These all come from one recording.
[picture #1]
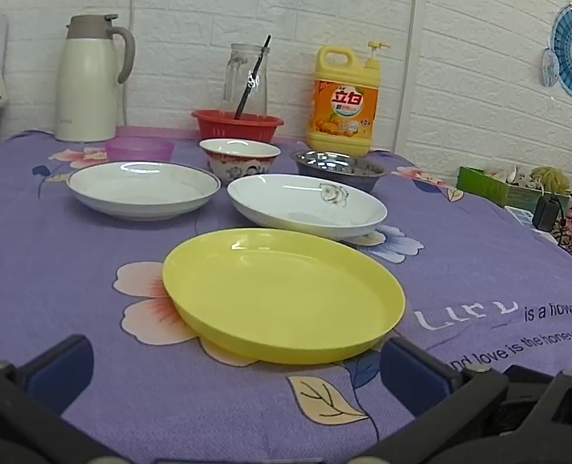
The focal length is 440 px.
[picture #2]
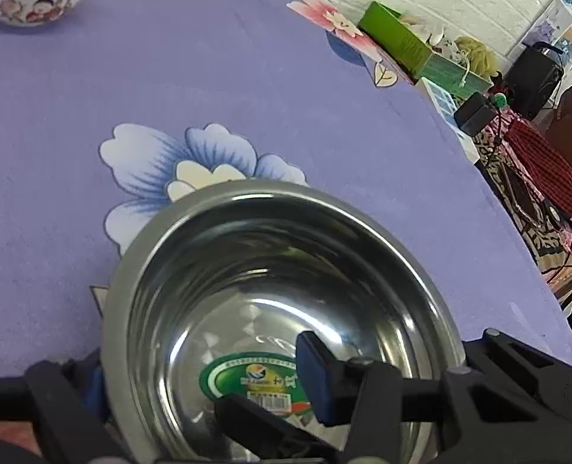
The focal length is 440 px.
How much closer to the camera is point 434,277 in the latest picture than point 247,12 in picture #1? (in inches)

24.3

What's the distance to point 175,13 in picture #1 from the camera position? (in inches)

34.2

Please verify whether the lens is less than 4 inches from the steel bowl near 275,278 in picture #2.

No

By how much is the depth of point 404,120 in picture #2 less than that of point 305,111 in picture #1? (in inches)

23.2

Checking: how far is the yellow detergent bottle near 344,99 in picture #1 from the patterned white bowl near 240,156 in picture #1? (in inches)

17.3

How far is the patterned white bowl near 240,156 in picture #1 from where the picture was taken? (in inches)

22.4

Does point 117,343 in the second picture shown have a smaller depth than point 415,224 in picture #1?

Yes

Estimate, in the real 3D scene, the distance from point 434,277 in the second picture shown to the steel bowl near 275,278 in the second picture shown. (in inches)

6.1

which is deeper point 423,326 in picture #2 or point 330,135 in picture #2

point 330,135 in picture #2

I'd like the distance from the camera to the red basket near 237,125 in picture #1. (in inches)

31.7

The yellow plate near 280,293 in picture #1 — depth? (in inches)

13.5

